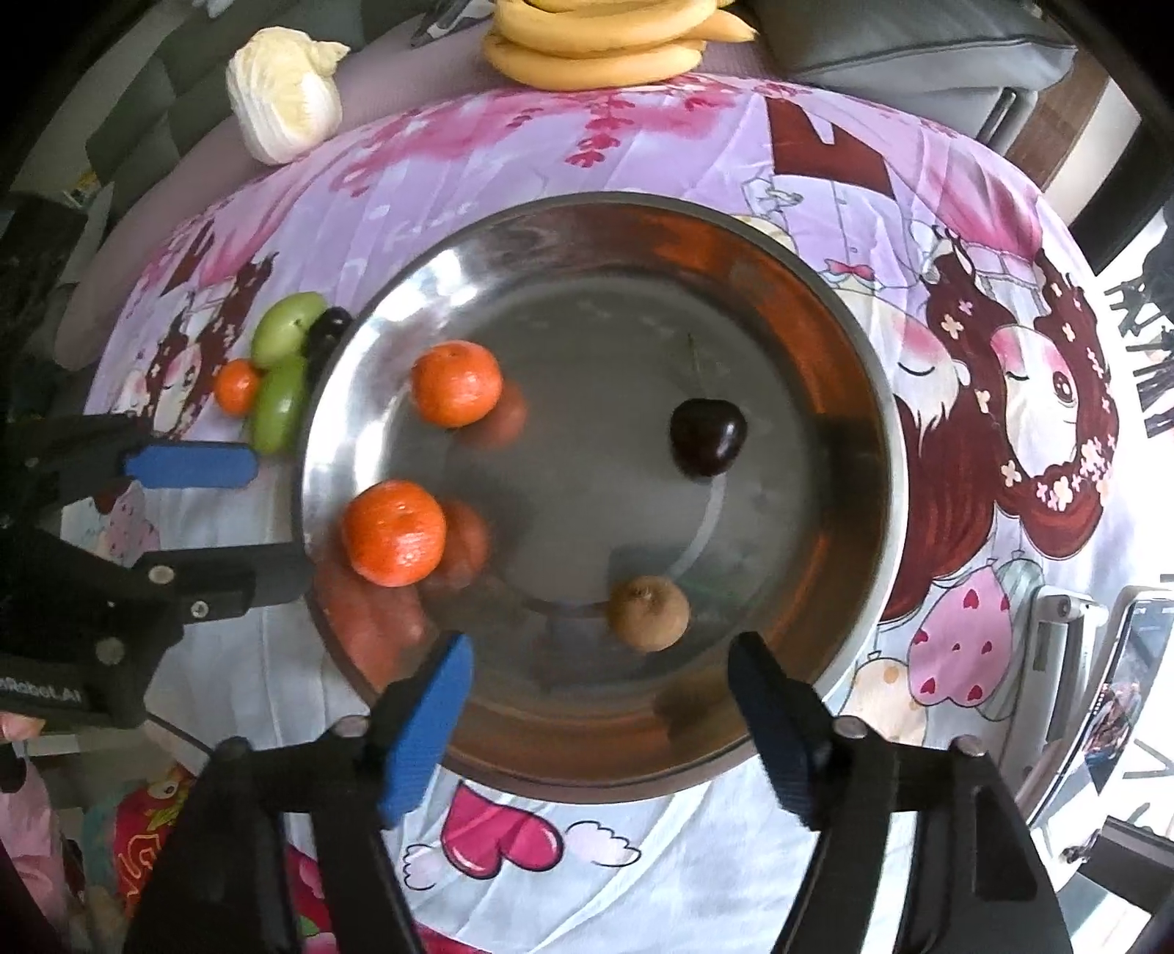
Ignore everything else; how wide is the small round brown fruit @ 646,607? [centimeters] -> 2.7 centimeters
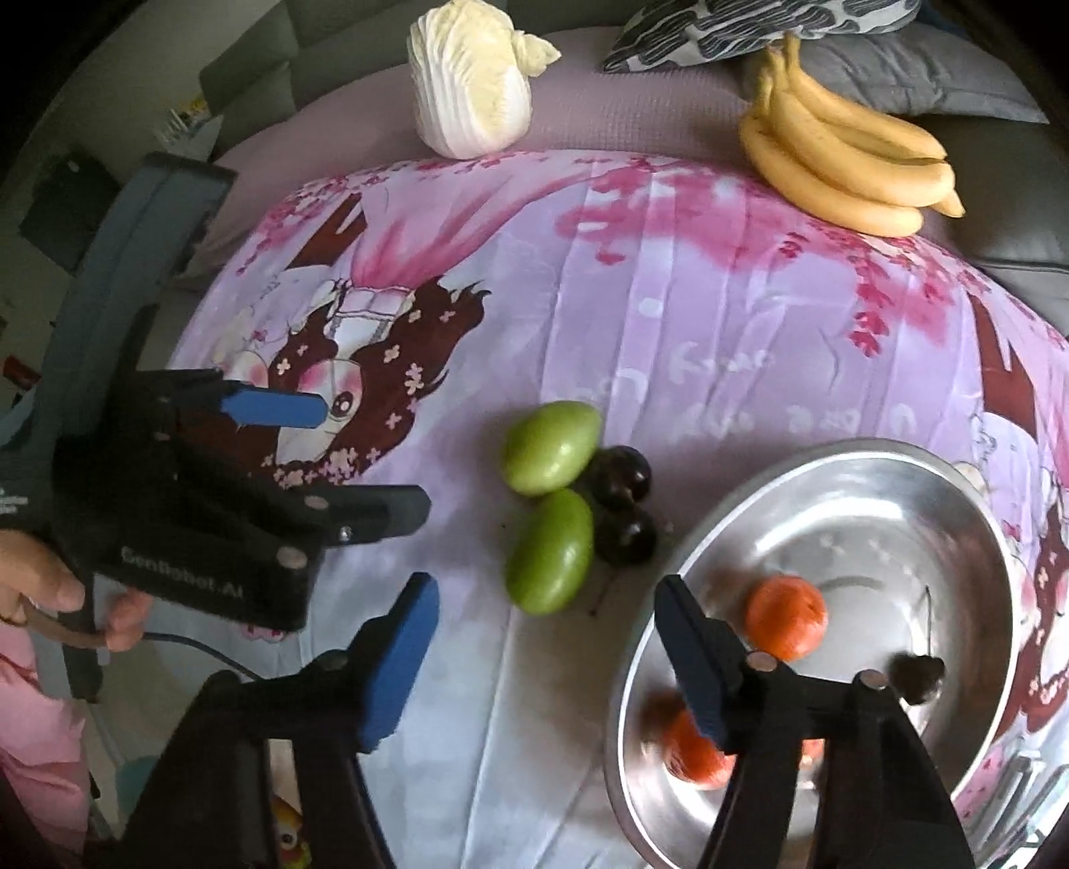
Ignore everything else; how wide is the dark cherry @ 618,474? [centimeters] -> 2.8 centimeters
